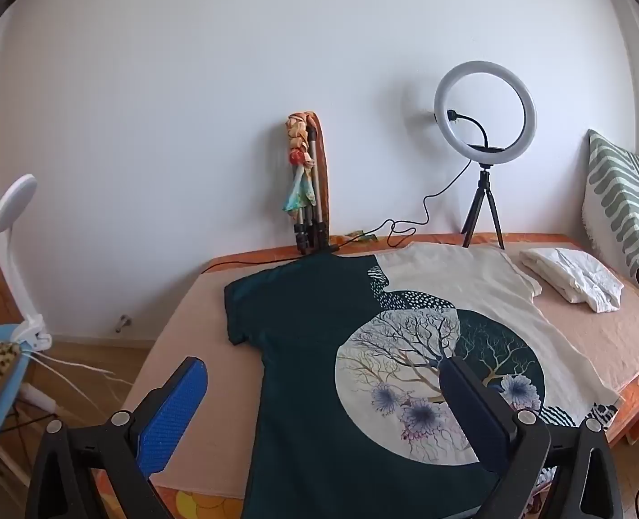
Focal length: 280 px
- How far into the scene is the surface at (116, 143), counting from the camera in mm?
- 587 mm
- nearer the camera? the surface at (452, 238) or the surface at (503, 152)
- The surface at (503, 152)
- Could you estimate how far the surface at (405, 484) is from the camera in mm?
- 185 mm
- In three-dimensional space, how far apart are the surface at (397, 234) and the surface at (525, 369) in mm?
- 507 mm
